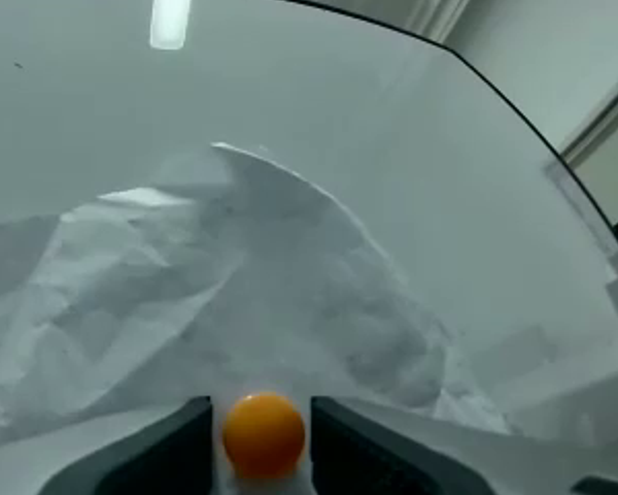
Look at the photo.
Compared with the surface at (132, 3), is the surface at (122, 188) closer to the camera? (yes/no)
yes
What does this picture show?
It shows a round orange object between your dark gripper fingers, in front of a crumpled pale sheet and a smooth grey-white surface.
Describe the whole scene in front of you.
Your two dark gripper fingers are at the bottom of the view, with a round orange object between their tips. Behind it is a crumpled, pale, sheet-like material, and beyond that a smooth grey-white surface with a bright reflection. A dark edge curves across the upper right, with a pale background past it.
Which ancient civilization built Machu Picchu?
Machu Picchu was built by the Inca in the 15th century.
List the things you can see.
Orange ball-like object, dark gripper fingers, crumpled pale sheet, smooth pale surface
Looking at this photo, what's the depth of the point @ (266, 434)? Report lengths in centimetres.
10.6 cm
